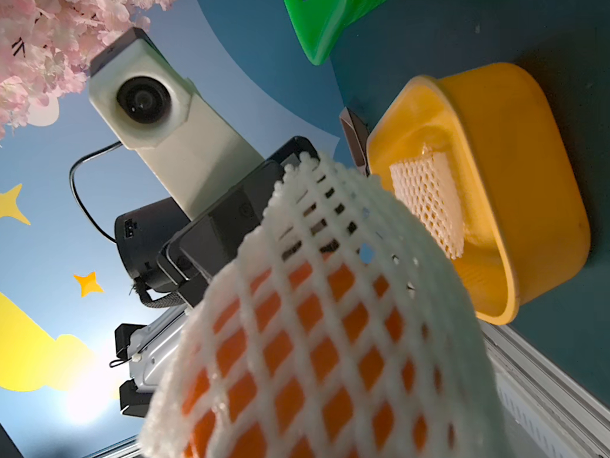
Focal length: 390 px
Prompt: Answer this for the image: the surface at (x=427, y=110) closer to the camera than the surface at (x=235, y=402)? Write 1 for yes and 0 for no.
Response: 0

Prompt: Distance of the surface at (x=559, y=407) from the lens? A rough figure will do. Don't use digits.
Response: fourteen inches

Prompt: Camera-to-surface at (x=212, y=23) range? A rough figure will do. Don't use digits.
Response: thirty inches

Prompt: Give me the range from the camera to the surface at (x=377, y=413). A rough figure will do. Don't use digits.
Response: three inches

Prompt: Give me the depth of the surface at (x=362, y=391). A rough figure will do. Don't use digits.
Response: three inches

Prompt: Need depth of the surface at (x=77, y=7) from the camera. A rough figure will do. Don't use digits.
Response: twenty-two inches

